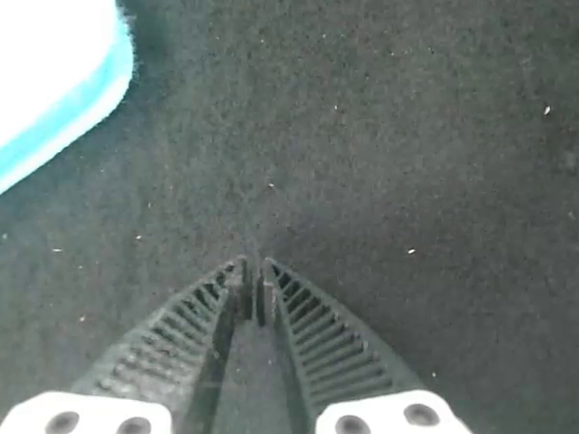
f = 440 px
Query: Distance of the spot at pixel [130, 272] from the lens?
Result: 5.7 in
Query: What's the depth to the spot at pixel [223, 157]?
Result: 5.7 in
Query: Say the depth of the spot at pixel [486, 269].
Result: 5.3 in
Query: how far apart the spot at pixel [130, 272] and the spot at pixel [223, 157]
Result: 1.9 in
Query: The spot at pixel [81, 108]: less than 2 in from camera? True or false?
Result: False
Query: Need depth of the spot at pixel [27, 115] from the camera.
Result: 5.8 in
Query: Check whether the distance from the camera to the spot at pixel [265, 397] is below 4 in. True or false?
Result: False
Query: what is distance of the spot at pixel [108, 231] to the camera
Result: 5.7 in
